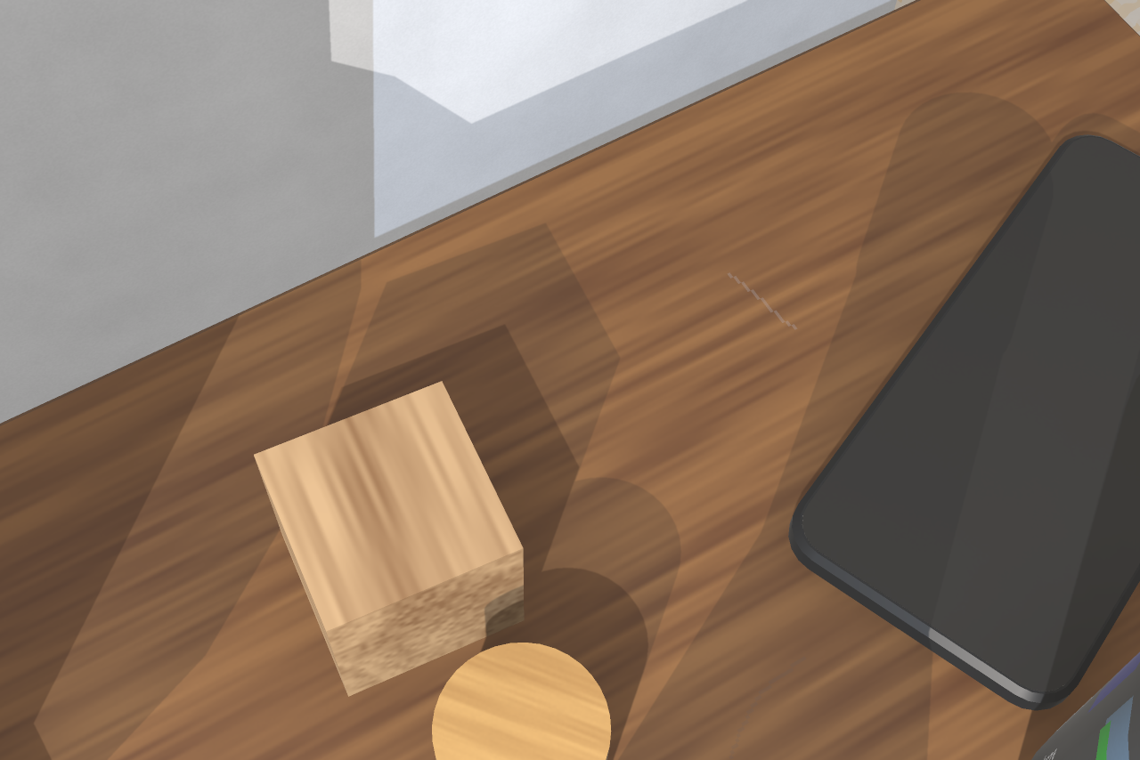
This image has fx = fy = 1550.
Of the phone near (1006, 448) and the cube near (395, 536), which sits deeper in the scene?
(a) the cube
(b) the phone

(b) the phone

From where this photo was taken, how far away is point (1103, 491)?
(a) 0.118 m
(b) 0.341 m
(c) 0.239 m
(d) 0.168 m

(b) 0.341 m

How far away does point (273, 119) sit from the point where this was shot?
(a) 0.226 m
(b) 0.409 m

(b) 0.409 m

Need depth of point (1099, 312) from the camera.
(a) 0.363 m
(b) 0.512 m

(a) 0.363 m

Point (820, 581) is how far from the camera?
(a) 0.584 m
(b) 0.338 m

(b) 0.338 m

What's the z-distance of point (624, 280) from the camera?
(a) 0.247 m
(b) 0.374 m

(b) 0.374 m

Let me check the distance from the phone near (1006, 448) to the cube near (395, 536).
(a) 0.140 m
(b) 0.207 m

(a) 0.140 m

